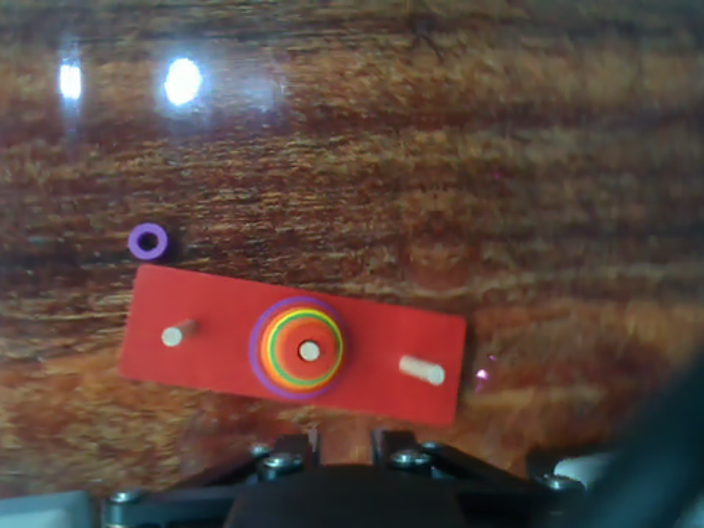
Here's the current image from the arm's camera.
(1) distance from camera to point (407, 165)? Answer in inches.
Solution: 14.5
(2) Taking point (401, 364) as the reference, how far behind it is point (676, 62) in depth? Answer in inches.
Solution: 2.3
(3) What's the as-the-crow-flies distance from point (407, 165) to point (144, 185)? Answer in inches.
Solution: 5.6
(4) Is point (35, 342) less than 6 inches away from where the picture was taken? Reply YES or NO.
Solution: NO
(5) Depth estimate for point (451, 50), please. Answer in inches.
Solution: 14.9
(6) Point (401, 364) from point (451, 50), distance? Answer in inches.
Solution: 7.1
